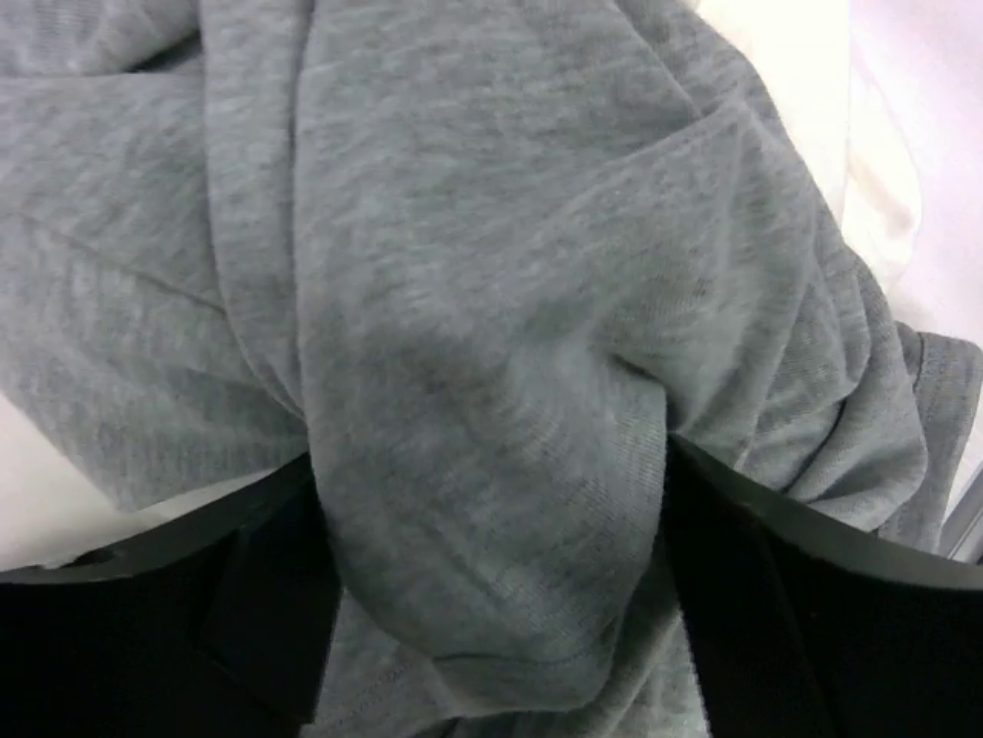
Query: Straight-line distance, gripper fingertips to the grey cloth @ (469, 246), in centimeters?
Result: 6.9 cm
